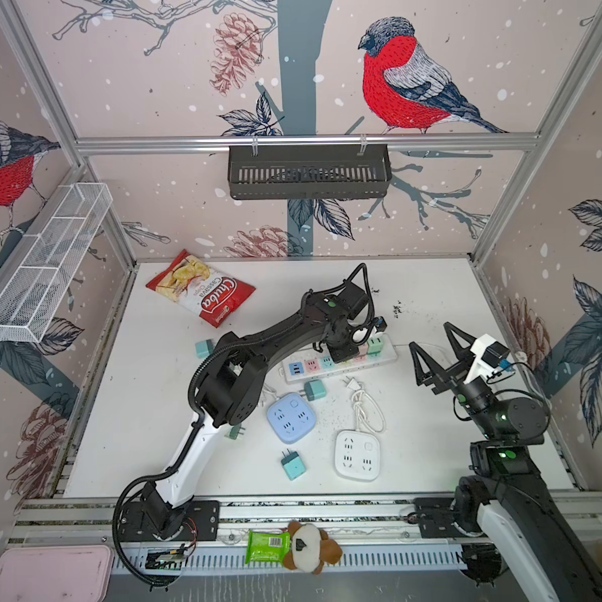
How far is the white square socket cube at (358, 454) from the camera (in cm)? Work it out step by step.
Edges: (334, 454), (381, 454)
Physical size ≈ 10.3 cm
Apparent size = 381 - 334 = 47 px
Focal length ≈ 360 px
Distance = focal length × physical size / apparent size = 360 × 10.3 / 47 = 78.9 cm
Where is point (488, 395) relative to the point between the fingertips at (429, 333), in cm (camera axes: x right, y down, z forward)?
7.6, 10.0, -6.9
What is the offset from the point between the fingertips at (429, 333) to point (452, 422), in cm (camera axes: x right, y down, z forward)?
4.5, 17.0, -0.2
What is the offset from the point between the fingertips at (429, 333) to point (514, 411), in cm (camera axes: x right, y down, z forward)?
7.3, 10.2, -14.7
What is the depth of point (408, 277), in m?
1.189
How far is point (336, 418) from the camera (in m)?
0.887
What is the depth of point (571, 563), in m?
0.466
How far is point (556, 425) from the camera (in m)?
0.921
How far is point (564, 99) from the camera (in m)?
0.847
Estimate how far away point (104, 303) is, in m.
1.145
